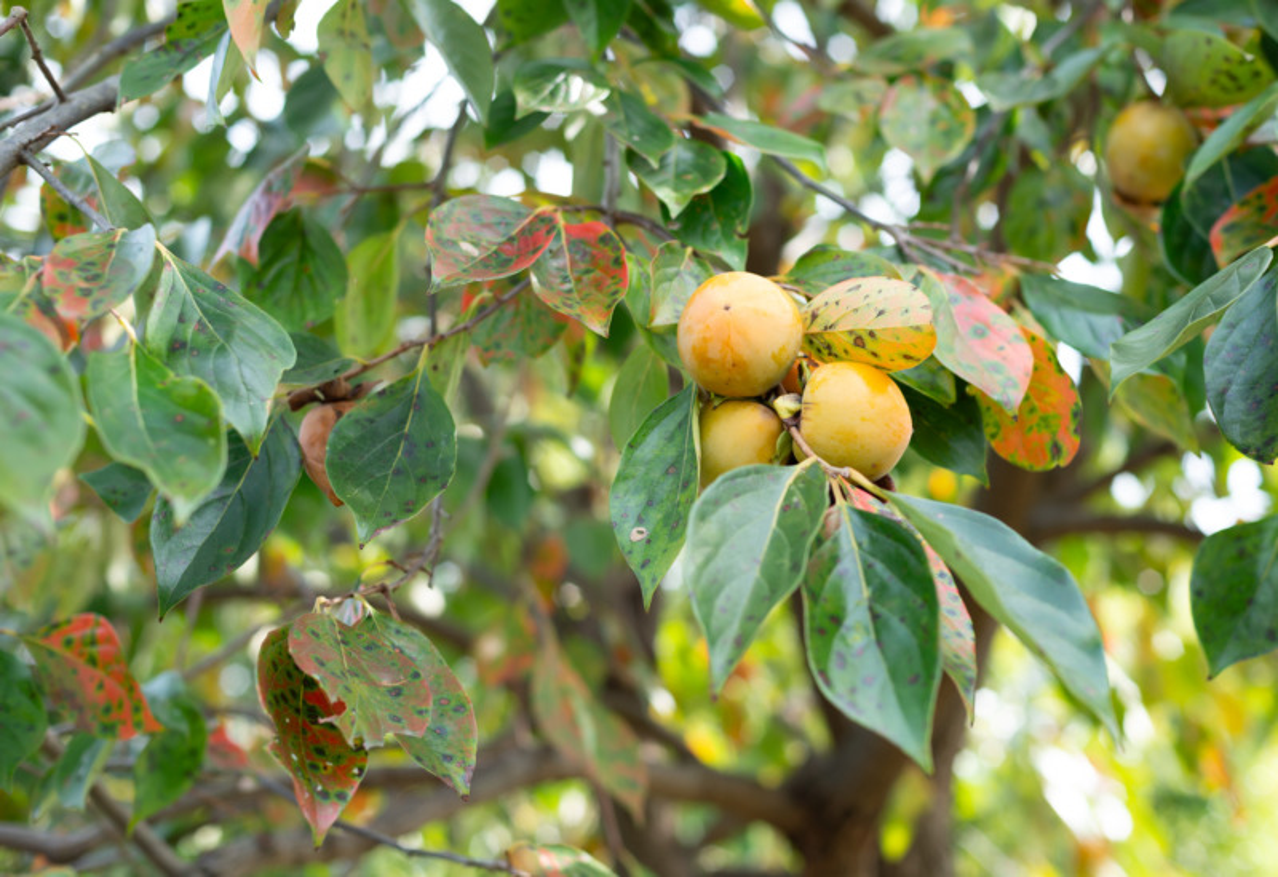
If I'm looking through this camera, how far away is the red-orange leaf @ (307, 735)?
About 24.4 in
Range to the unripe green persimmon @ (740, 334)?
About 22.3 in
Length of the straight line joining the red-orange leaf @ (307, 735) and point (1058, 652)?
About 12.9 in
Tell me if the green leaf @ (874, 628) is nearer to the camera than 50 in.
Yes
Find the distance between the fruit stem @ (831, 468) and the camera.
About 21.6 in
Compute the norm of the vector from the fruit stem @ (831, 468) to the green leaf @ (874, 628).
About 2.9 in
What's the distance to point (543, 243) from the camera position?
About 25.3 in
